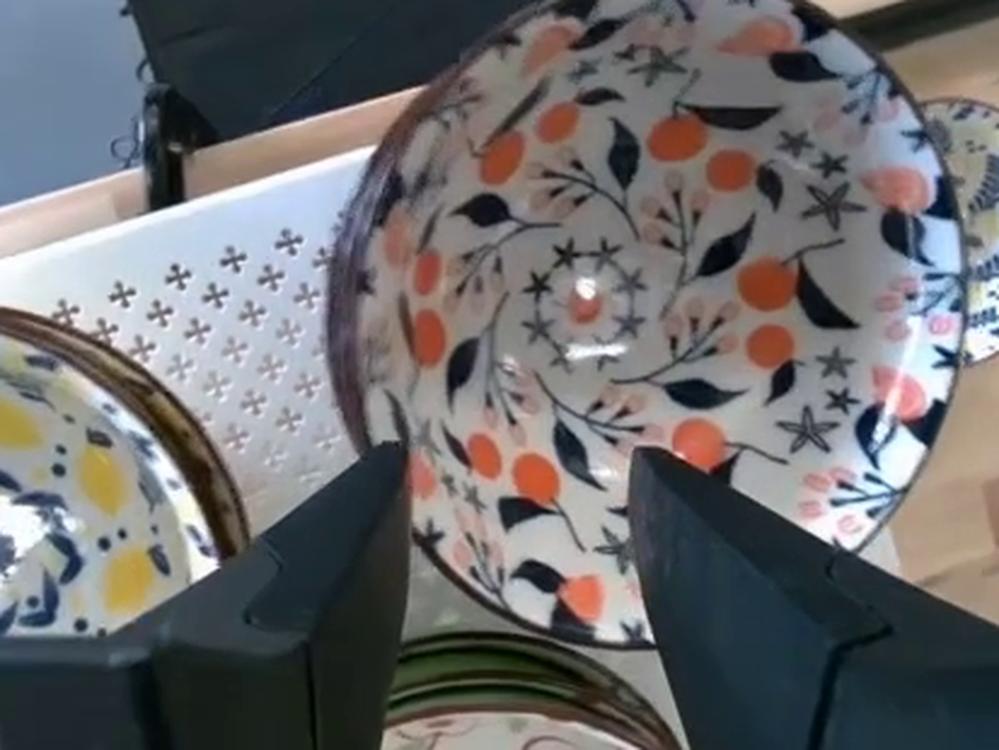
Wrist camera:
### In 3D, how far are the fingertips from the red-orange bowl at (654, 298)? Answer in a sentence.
The straight-line distance between the gripper tips and the red-orange bowl at (654, 298) is 9cm.

